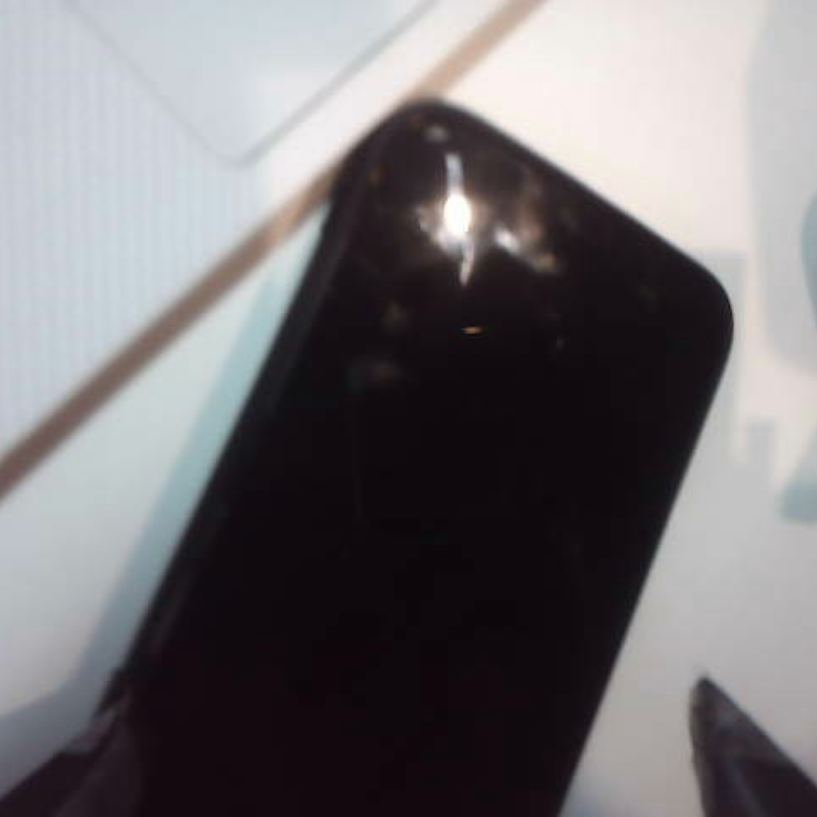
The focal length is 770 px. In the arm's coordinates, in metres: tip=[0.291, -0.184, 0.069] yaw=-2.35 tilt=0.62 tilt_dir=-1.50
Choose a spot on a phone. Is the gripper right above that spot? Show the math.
Phone: pixel (443, 513)
Spot straight below the gripper: (344, 634)
Gap right in the picture ≈ 0.016 m
Gap up in the picture ≈ 0.019 m
Picture right, in the arm's axes = (cos(yaw), sin(yaw)) = (cos(-2.35), sin(-2.35)) = (-0.703, -0.711)
Picture up, in the arm's axes = (-sin(yaw), cos(yaw)) = (0.711, -0.703)
Move = gap right × picture right + gap up × picture up = 0.016 × (-0.703, -0.711) + 0.019 × (0.711, -0.703) = (0.002, -0.025) m
Target = tip + move = (0.291, -0.184) + (0.002, -0.025) = (0.293, -0.209) m
Distance to move = √(0.002² + (-0.025)²) = 0.025 m
Lined up (within 0.02 m)? 0.025 ≥ 0.02, so no
